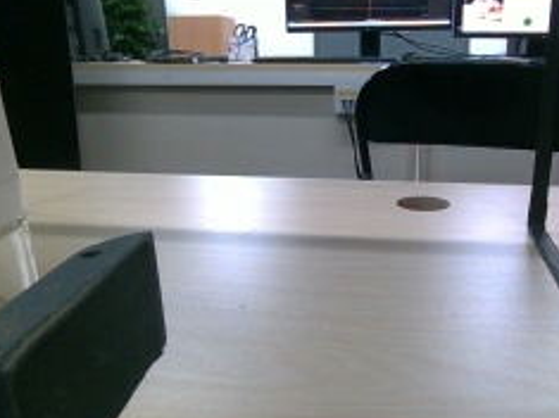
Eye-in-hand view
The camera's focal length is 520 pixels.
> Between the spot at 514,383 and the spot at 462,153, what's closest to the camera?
The spot at 514,383.
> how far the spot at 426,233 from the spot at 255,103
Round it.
1.3 m.
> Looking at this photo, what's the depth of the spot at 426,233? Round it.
0.4 m.
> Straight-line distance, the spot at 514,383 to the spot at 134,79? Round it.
1.7 m.
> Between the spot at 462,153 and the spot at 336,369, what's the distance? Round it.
1.3 m.
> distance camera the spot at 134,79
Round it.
1.7 m.
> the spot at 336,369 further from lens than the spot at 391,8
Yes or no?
No.
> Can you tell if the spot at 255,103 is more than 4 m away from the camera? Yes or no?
No.
